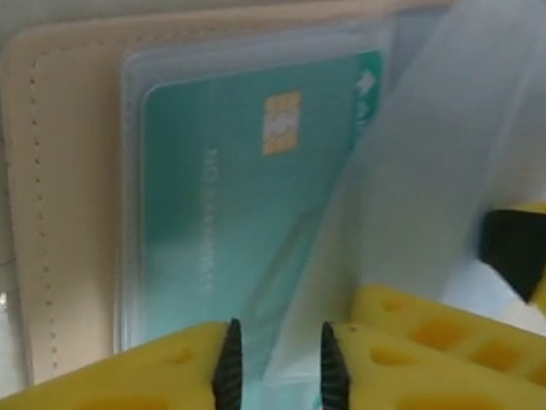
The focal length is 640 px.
From where the picture was taken, the tan card holder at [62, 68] is about 0.094 m away.
The approach depth from the fingertips to the teal credit card is about 0.030 m.
Before approaching the tan card holder, the arm must first move 0.032 m left and 0.037 m up.
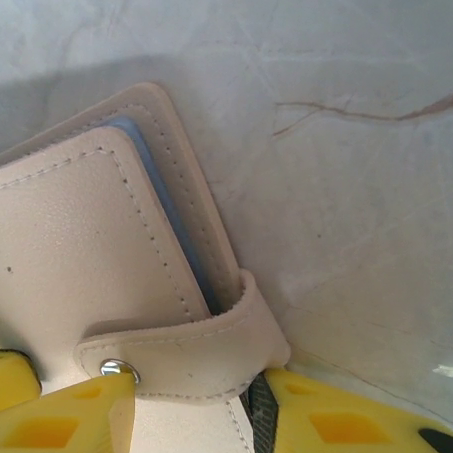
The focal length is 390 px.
From where the picture was taken, the small metal stud is about 0.092 m away.
Before approaching the small metal stud, the arm must first move 0.019 m left and 0.005 m up.
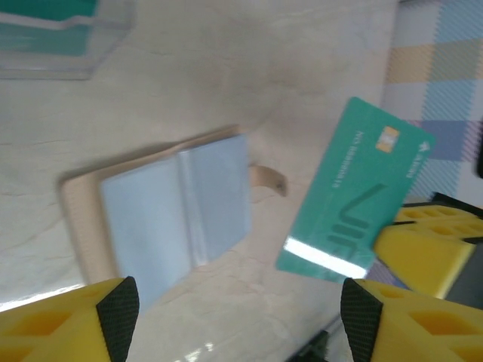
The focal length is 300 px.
From where the picture was taken, the teal credit card at [376, 154] is about 0.135 m away.
Before approaching the teal credit card at [376, 154], the arm must first move 0.063 m right and 0.024 m up.
